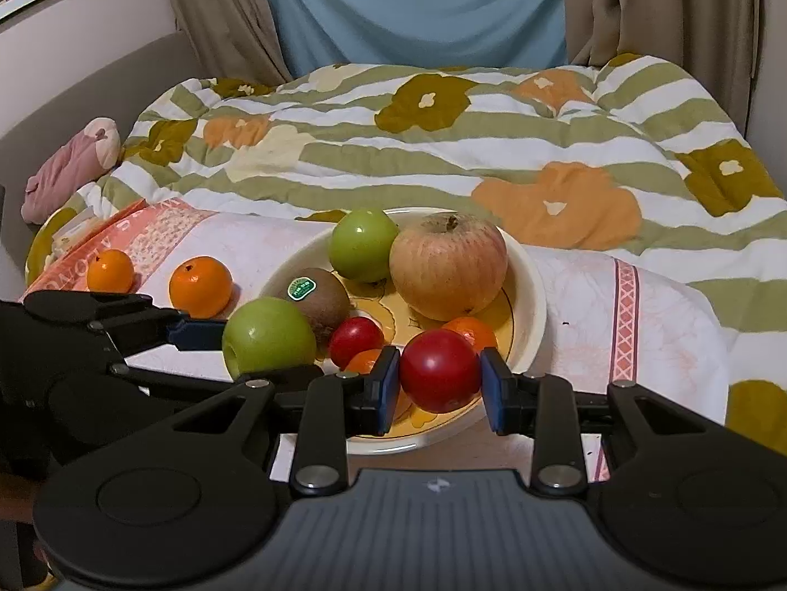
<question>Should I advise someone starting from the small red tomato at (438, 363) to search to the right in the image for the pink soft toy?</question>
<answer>no</answer>
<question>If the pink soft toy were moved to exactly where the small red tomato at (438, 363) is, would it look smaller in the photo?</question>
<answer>no</answer>
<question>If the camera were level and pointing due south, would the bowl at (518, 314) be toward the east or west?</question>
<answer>west</answer>
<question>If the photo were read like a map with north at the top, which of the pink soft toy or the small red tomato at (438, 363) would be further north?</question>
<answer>the pink soft toy</answer>
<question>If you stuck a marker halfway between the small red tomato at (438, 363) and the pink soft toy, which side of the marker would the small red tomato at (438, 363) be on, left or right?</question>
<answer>right</answer>
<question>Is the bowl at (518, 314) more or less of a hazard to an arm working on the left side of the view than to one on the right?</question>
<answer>less</answer>
